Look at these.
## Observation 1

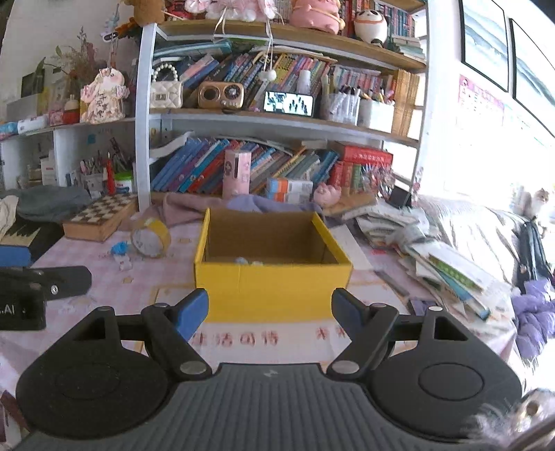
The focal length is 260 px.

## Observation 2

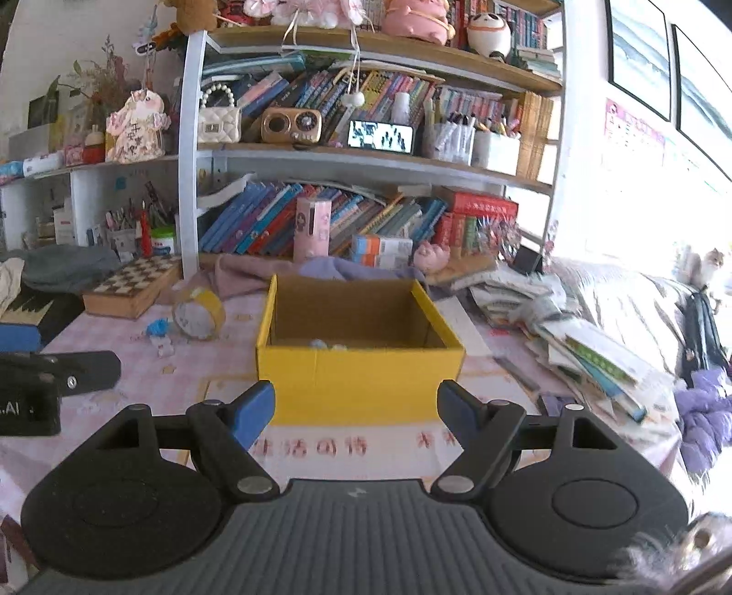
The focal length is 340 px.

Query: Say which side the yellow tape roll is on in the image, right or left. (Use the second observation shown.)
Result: left
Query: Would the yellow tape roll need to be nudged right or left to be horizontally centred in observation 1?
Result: right
